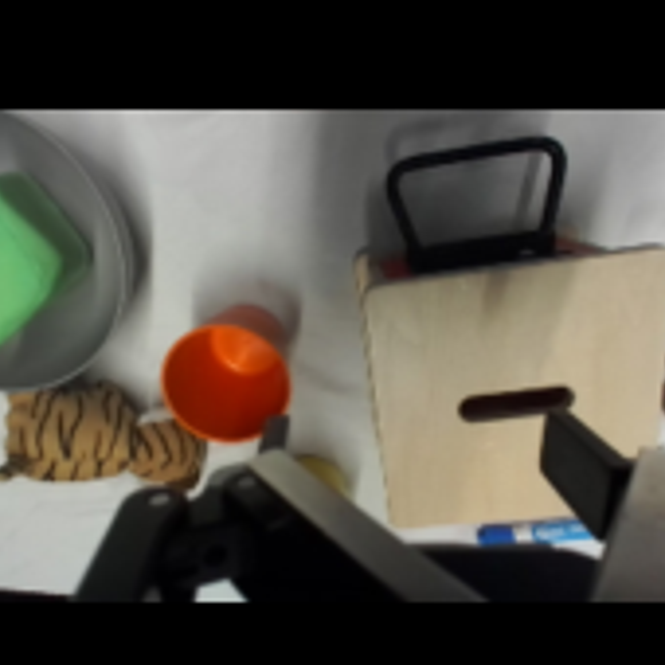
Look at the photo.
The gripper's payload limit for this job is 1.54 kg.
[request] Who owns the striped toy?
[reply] The photo can't show who owns it.
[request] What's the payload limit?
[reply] 1.54 kg
[request] the depth at the spot at x=576, y=189? (Unit: centimetres) Roughly is fine.
[reply] 34 cm.
[request] Which is at a greater distance from the camera, the wooden box seen at x=518, y=385 or the orange cup seen at x=224, y=381?
[reply] The orange cup.
[request] Of the spot at x=576, y=287 and the spot at x=158, y=373, which sits deeper in the scene?
[reply] The spot at x=158, y=373.
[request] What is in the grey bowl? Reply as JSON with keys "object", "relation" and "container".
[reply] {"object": "green object", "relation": "in", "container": "grey bowl"}
[request] is the camera less than 16 cm away from the spot at x=522, y=256
Return a boolean.
[reply] False
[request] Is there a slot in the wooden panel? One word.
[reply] Yes
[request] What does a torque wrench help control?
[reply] How tightly a bolt is turned
